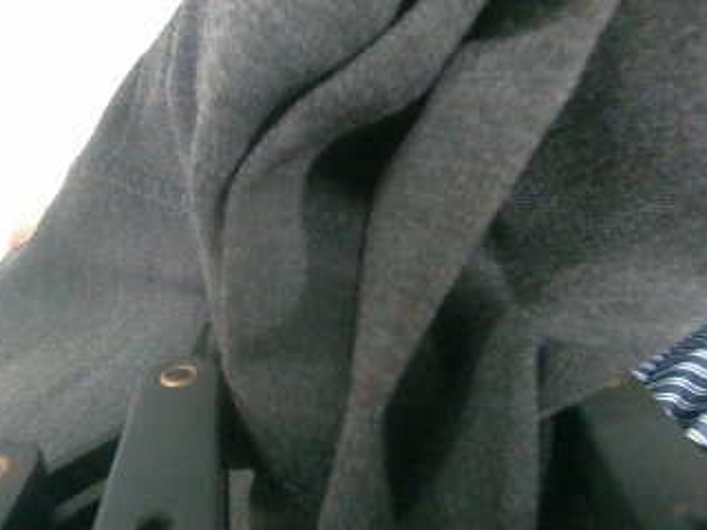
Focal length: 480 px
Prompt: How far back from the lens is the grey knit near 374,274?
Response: About 68 mm.

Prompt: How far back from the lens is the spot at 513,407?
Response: About 63 mm.

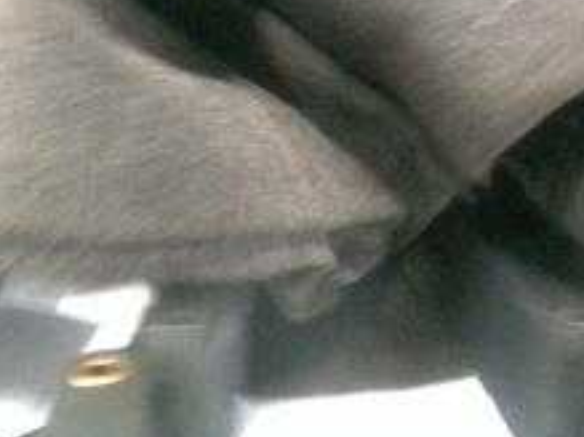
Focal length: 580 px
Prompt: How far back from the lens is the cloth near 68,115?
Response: About 78 mm.

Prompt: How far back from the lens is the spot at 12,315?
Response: About 116 mm.

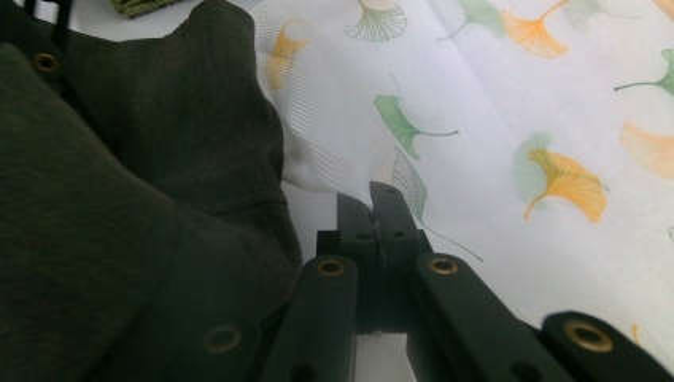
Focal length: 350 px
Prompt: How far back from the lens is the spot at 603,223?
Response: About 209 mm.

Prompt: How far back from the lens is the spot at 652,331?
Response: About 187 mm.

